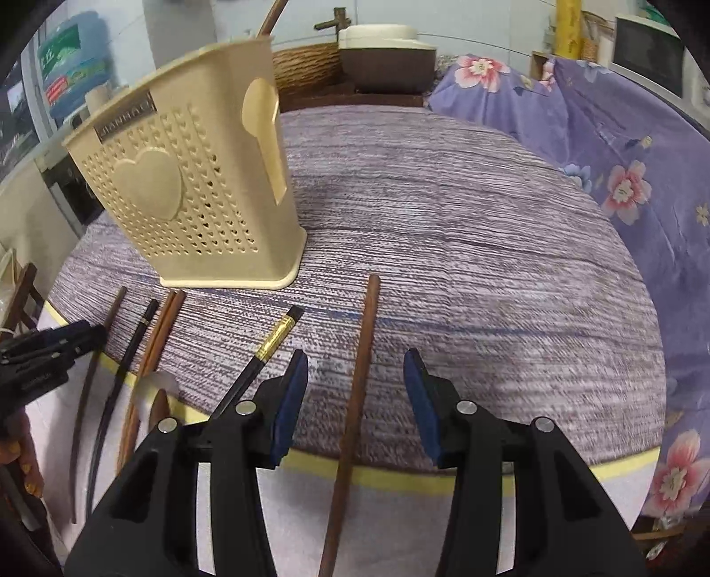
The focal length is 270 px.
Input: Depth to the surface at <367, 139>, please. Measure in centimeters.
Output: 33.0 centimeters
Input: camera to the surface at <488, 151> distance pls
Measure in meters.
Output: 0.293 meters
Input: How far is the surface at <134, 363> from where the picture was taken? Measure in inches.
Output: 6.0 inches
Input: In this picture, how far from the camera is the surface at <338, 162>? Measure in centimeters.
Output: 29.2 centimeters
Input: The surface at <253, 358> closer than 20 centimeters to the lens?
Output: yes
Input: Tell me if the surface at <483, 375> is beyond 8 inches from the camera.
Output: no
